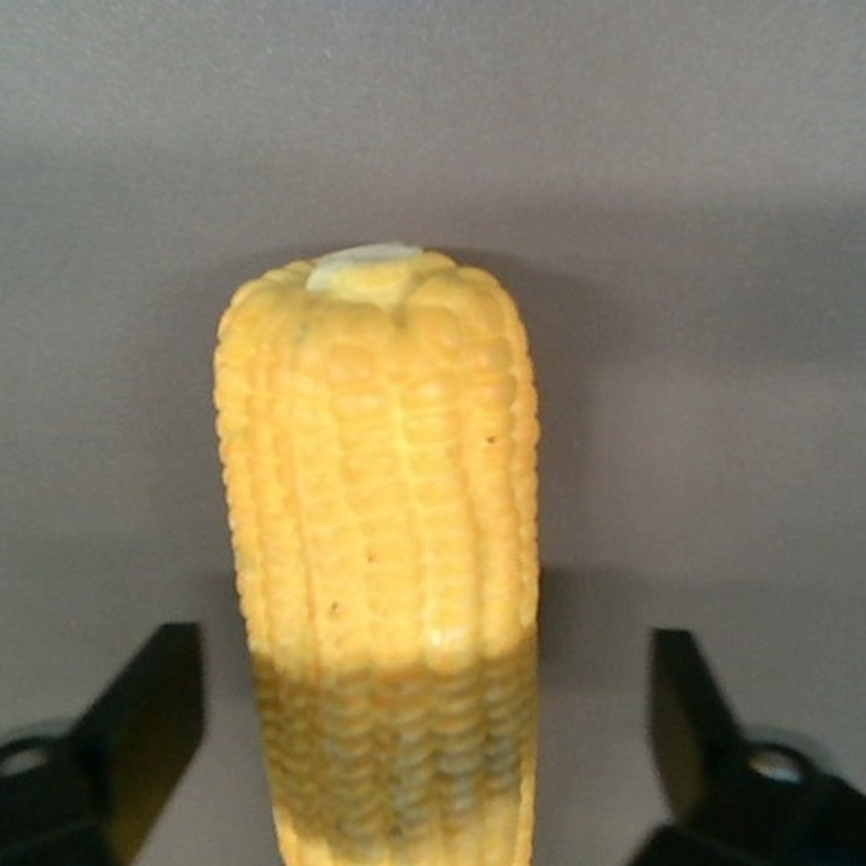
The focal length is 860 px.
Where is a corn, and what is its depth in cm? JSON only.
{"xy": [375, 375], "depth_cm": 11.8}
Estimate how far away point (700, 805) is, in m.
0.101
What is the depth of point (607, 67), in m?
0.149
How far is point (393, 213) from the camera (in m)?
0.156
